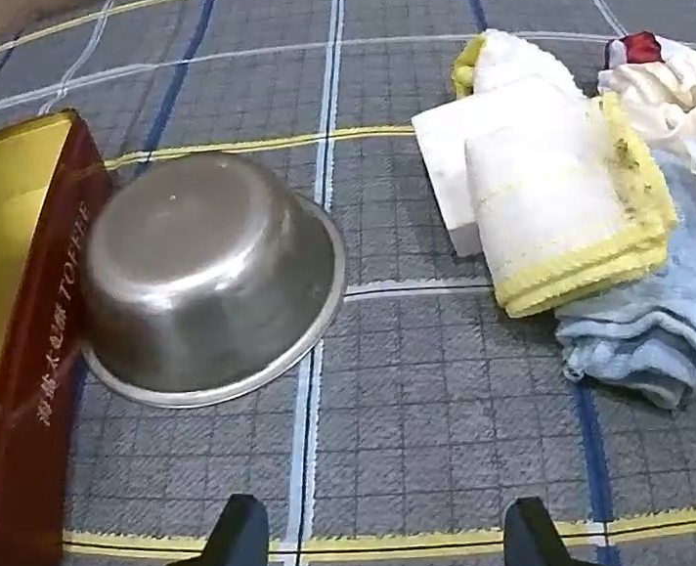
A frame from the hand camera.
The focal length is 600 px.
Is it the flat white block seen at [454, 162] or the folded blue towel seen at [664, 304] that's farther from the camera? the flat white block
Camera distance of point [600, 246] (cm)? 19.0 cm
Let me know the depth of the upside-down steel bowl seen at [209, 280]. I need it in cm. 21.7 cm
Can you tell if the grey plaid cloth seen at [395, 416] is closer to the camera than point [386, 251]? yes
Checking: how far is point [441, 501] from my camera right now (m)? 0.190 m
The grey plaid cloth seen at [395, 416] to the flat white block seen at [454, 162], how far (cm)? 11.3 cm
